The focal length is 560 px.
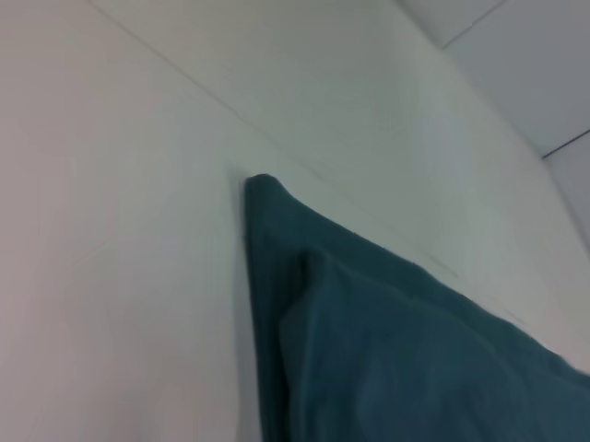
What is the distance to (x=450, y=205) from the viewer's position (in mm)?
585

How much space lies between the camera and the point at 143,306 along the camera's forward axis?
22.7cm

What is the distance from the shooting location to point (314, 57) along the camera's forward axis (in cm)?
51.8

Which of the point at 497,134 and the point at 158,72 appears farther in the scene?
the point at 497,134

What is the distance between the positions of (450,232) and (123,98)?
0.359m

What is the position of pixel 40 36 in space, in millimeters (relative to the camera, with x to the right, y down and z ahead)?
(-115, -87, 262)

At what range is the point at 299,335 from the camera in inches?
10.11

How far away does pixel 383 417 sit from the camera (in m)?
0.270

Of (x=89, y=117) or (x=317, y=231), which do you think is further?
(x=317, y=231)

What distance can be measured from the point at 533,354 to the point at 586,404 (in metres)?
0.101

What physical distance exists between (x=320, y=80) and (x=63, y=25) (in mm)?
261

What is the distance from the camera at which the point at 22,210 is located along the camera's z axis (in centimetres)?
20.9

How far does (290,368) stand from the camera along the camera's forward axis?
24.8 centimetres

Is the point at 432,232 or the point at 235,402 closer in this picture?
the point at 235,402

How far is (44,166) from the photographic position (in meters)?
0.226

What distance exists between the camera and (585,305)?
0.802 meters

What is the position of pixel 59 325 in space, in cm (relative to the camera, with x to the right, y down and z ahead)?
(-8.0, 3.5, 19.7)

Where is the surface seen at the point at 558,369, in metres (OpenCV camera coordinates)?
(0.264, 0.143, 0.557)

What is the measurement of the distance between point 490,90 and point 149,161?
912mm

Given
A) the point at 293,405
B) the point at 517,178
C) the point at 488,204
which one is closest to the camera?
the point at 293,405

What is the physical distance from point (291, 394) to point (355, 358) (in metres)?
0.047

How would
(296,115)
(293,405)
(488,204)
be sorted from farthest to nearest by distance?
(488,204) > (296,115) > (293,405)

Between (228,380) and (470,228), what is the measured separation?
42.0 cm
